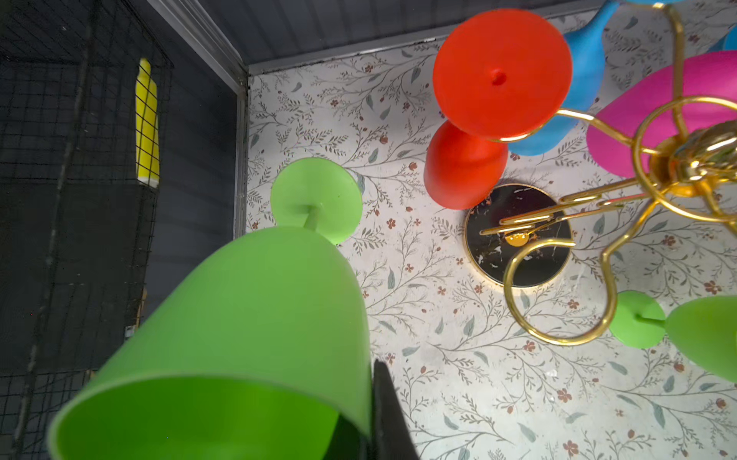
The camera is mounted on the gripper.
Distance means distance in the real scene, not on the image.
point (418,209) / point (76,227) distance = 15.9 inches.
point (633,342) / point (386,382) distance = 19.1 inches.
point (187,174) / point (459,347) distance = 21.0 inches.
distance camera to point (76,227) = 7.7 inches.
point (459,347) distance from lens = 16.1 inches.
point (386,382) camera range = 3.2 inches.
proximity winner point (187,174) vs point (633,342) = Point (633,342).
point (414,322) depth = 16.8 inches.
